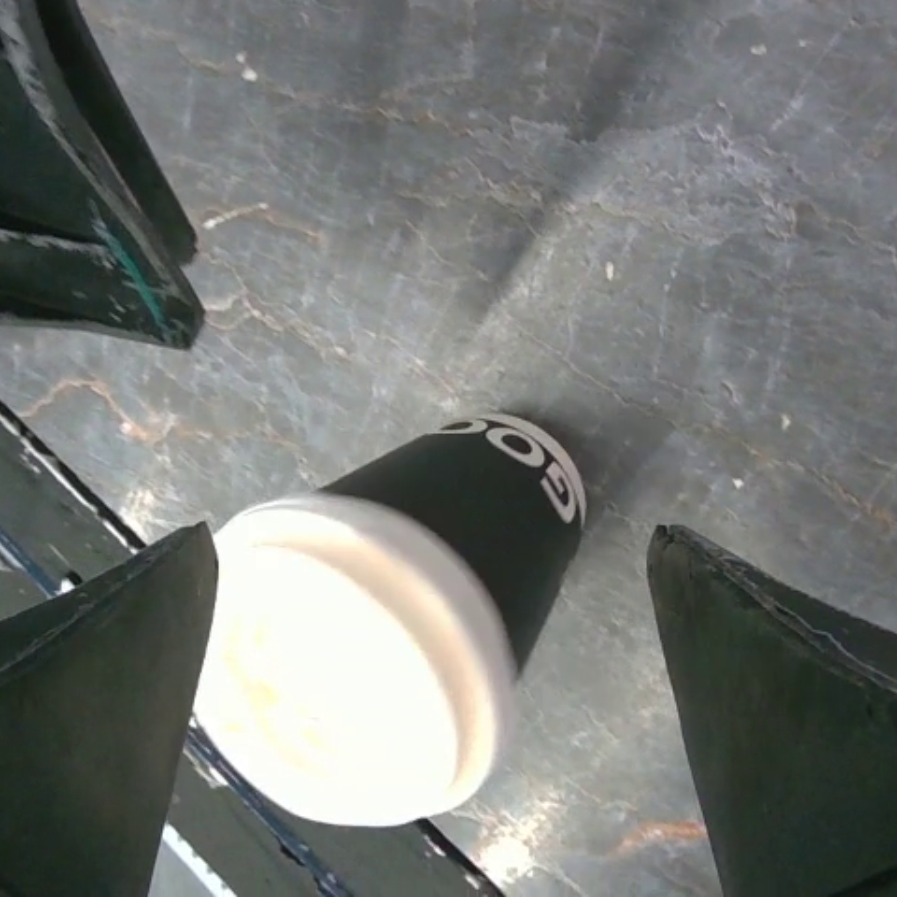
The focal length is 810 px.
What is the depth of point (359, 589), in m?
0.18
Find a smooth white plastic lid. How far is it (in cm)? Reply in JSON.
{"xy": [357, 671], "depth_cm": 18.4}
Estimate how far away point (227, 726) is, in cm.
20.6
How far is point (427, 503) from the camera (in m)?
0.20
